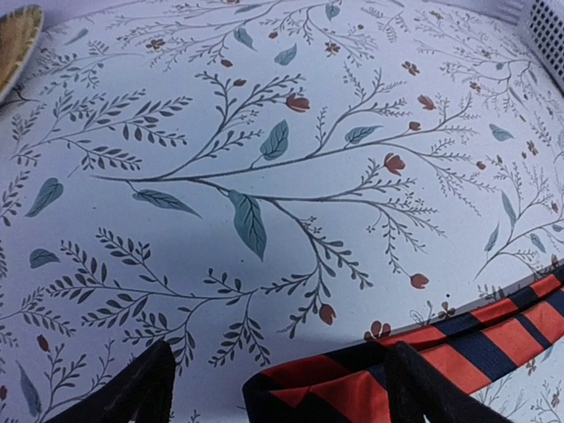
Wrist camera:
point 316,169 distance from viewpoint - 17.2cm.
point 386,135 distance from point 398,380 - 15.3cm.
farther from lens, point 283,68 or point 75,125 - Point 283,68.
